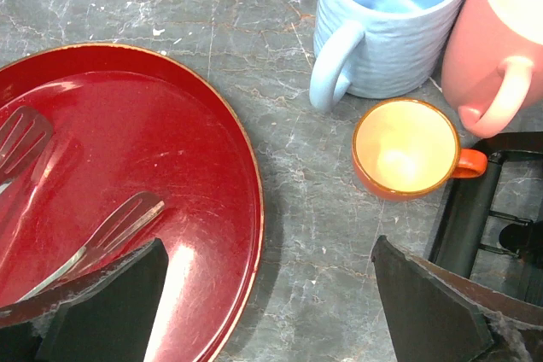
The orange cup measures 6.6 cm across.
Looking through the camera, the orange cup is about 22.8 cm away.
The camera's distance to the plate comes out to 30.3 cm.
